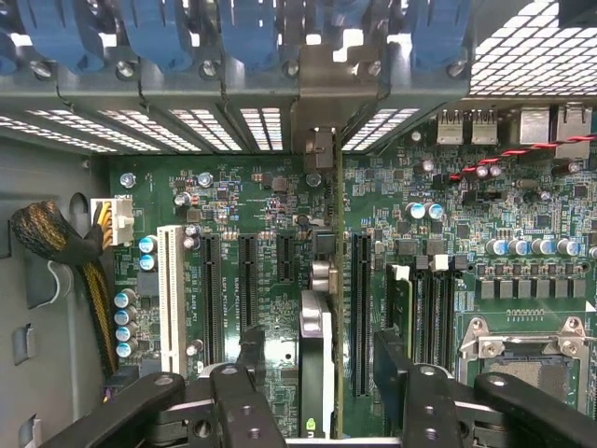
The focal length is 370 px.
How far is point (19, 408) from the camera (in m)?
0.141
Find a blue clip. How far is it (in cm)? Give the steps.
Location: (250, 32)
Edge pixels: (222, 36), (277, 31)
Size in the image = sqrt((277 - 222)**2 + (36 - 31)**2) = 55 px
True size ~ 1.2 cm
Distance from the camera = focal length * true size / size in the image = 370 * 1.2 / 55 = 8.1 cm
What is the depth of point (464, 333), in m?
0.207
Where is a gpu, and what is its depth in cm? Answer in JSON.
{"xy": [317, 365], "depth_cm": 13.3}
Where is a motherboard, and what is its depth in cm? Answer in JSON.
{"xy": [253, 215], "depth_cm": 20.1}
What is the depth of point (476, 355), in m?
0.207
